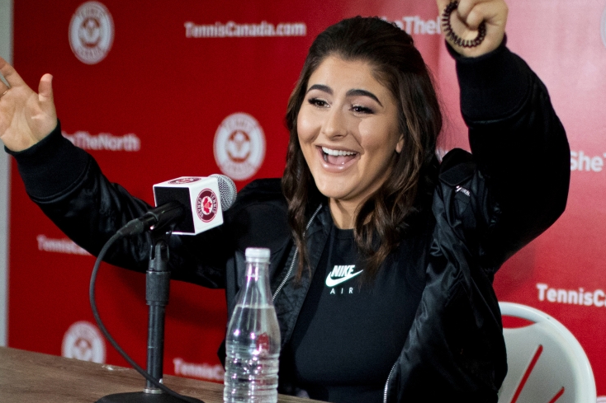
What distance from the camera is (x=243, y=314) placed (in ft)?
4.07

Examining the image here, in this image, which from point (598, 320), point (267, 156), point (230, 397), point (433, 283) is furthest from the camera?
point (267, 156)

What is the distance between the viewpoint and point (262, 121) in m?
2.93

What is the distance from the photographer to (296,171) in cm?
189

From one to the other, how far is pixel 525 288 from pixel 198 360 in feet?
4.15

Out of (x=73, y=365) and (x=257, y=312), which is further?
(x=73, y=365)

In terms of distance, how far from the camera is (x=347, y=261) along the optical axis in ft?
5.72

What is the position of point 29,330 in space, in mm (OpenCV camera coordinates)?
(-1141, 538, 3477)

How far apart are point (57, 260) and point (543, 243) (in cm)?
196

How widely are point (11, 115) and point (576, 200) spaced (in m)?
1.59

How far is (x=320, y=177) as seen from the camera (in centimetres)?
175

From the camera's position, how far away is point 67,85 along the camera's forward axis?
11.0 ft

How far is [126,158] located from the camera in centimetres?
319

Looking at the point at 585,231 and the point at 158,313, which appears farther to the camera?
the point at 585,231

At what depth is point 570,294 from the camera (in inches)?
95.4

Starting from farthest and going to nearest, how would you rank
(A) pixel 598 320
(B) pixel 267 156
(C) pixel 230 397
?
(B) pixel 267 156 → (A) pixel 598 320 → (C) pixel 230 397

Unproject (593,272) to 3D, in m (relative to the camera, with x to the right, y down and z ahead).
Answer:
(0.86, 0.21, 2.38)

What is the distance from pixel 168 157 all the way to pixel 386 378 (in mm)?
1721

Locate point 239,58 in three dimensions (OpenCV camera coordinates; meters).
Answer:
(-0.23, -0.52, 2.98)

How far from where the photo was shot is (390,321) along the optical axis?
164 centimetres

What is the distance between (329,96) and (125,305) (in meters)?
1.78

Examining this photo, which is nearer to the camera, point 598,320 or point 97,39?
point 598,320

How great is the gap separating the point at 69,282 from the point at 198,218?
7.46ft
